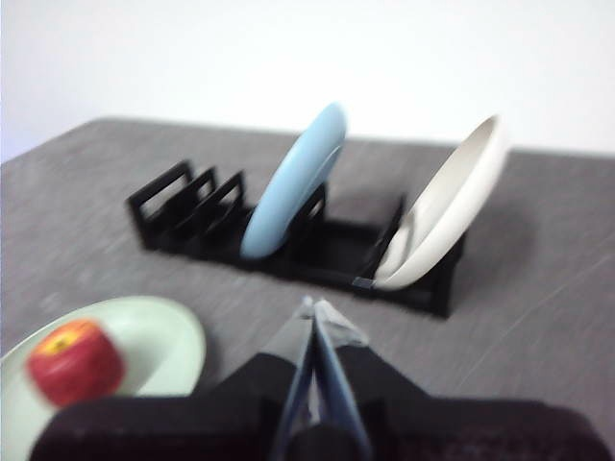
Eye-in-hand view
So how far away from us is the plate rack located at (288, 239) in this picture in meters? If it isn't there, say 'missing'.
0.49 metres

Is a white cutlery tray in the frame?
nope

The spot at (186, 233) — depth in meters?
0.58 metres

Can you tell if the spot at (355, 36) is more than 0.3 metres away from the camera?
yep

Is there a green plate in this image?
yep

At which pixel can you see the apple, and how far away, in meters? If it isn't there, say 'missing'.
(74, 364), 0.35 metres

